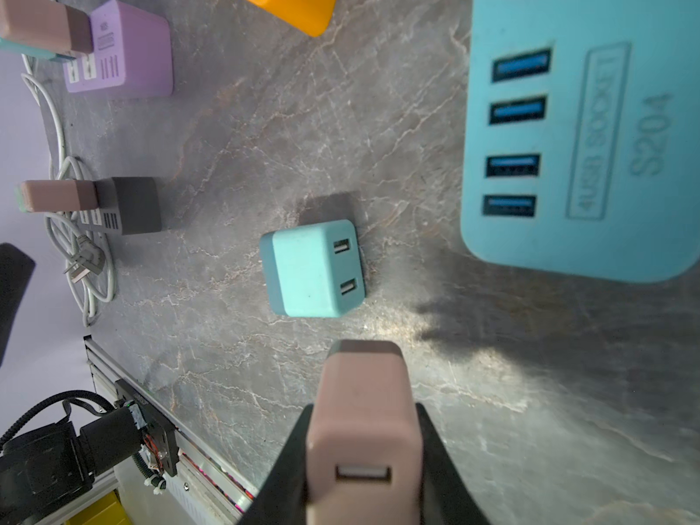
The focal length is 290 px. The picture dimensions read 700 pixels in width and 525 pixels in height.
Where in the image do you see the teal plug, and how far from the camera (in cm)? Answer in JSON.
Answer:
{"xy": [314, 268], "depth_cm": 13.1}

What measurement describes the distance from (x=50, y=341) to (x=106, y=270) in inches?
12.93

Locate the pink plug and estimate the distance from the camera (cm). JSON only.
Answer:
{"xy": [363, 399], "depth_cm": 7.3}

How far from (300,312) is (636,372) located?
4.89 inches

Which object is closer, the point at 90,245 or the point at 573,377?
the point at 573,377

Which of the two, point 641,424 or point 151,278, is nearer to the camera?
point 641,424

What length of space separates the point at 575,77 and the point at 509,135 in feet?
0.053

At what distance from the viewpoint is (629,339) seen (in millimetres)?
88

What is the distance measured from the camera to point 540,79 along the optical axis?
66 mm

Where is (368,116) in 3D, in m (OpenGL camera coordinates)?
(0.008, 0.061, -0.129)

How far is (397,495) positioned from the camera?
0.219 ft

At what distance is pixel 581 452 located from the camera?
4.04 inches

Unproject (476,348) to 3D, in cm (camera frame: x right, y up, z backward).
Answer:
(5.2, -3.3, -11.9)

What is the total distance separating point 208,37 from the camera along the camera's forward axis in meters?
0.191

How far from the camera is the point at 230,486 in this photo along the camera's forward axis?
1.012ft

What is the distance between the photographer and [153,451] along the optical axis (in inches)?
15.97

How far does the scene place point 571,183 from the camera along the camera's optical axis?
0.065 metres

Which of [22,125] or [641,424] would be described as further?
[22,125]

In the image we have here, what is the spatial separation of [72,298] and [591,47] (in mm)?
841
